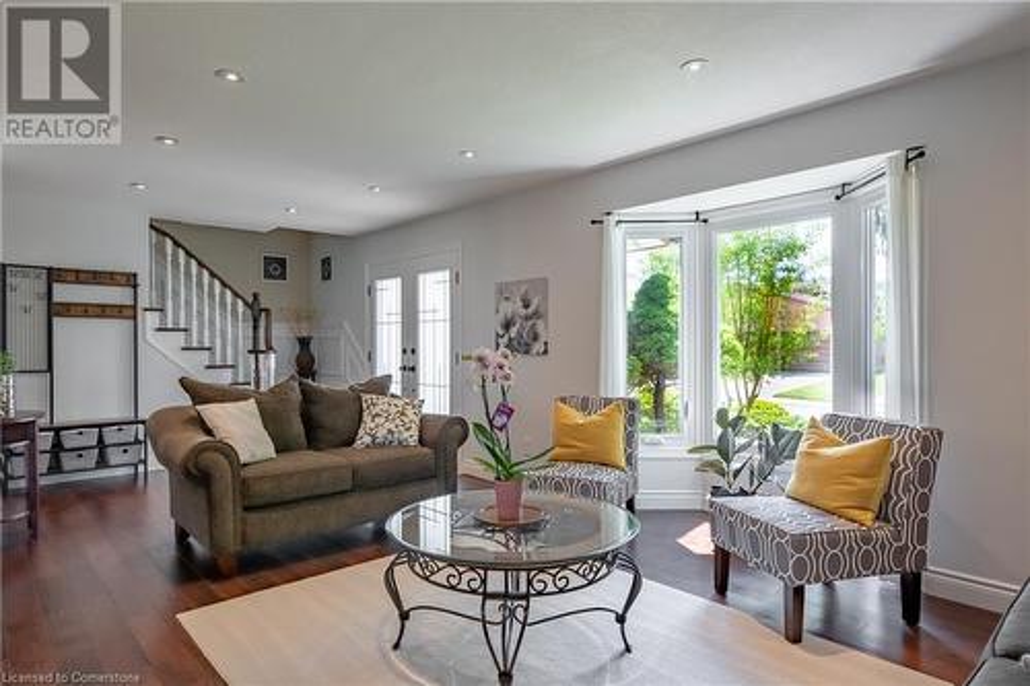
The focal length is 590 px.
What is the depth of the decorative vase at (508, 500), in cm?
252.3
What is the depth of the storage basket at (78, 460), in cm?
534.8
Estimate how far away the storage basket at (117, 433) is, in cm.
554.3
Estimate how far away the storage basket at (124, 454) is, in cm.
559.8
